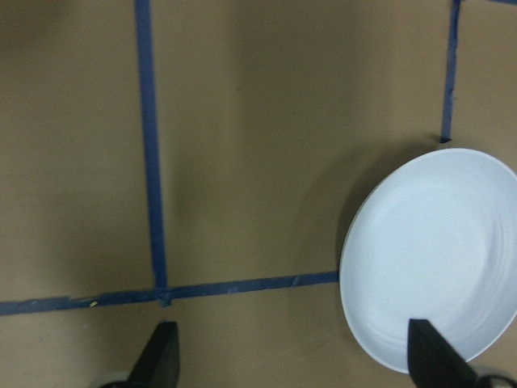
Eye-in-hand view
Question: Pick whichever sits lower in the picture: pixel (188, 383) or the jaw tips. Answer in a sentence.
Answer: Pixel (188, 383) is lower in the picture.

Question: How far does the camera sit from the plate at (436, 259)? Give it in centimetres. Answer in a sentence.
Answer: The z-distance from the camera to the plate at (436, 259) is 34.4 cm.

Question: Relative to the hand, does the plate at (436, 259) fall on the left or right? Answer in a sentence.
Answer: The side of the gripper that the plate at (436, 259) is on is the right.

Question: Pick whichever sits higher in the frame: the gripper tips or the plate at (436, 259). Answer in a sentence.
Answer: The plate at (436, 259) is higher in the frame.

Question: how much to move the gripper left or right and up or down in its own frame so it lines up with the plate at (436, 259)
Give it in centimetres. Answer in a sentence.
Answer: It's 14.8 cm to the right and 2.2 cm down in the gripper's frame.

